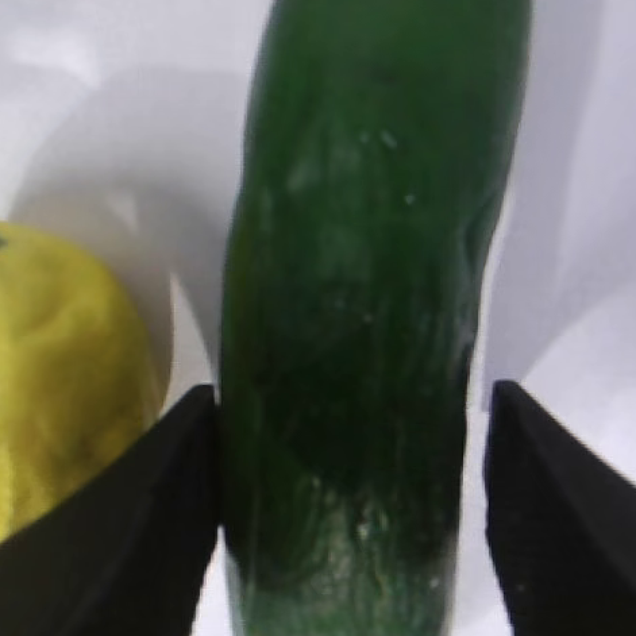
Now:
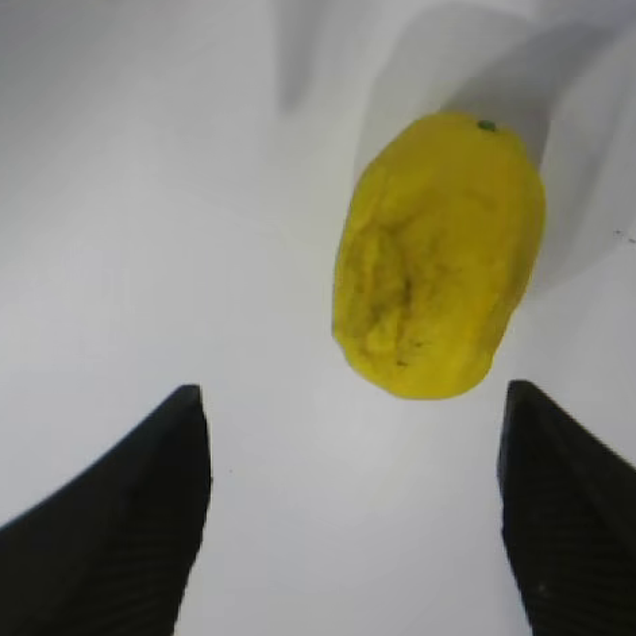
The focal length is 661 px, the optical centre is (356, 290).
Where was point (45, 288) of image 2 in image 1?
out of view
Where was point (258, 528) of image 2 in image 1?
out of view
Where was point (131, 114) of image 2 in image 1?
out of view
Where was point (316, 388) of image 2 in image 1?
hidden
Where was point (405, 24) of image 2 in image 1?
out of view
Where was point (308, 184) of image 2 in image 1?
out of view
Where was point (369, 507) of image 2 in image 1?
out of view
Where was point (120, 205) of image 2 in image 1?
out of view
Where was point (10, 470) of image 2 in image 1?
out of view
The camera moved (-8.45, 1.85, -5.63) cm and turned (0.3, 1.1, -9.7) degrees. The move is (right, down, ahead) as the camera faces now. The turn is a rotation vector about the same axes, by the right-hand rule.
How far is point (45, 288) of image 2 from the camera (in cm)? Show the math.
Same point in image 1: out of view, so can't triangulate
Estimated depth: about 21.1 cm
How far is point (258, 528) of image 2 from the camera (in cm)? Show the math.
Same point in image 1: out of view, so can't triangulate
Estimated depth: about 23.7 cm
